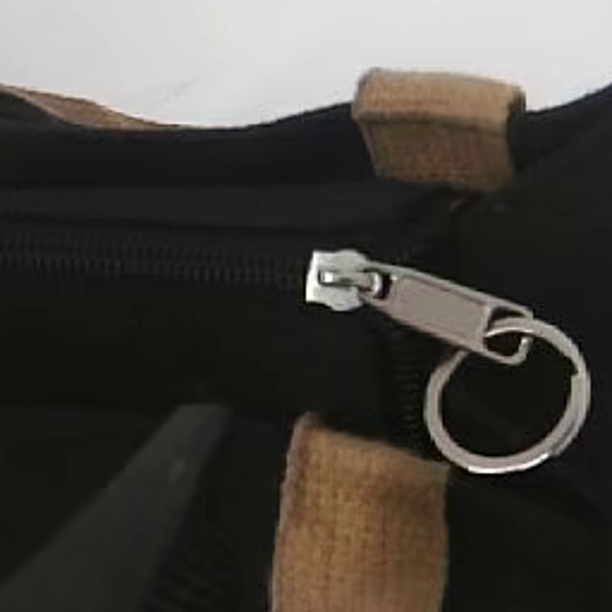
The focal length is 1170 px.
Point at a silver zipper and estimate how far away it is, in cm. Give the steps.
Location: (464, 319)
Endpoints: (389, 264), (557, 453)
Size in the image = √((557 - 389)² + (453 - 264)²) = 253 px
Physical size ≈ 3.7 cm
Depth = focal length · physical size / size in the image = 1170 · 3.7 / 253 = 17.1 cm
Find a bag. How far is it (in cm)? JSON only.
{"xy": [469, 596], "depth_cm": 17.5}
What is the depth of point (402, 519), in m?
0.163
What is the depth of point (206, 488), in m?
0.102
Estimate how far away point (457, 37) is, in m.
0.401
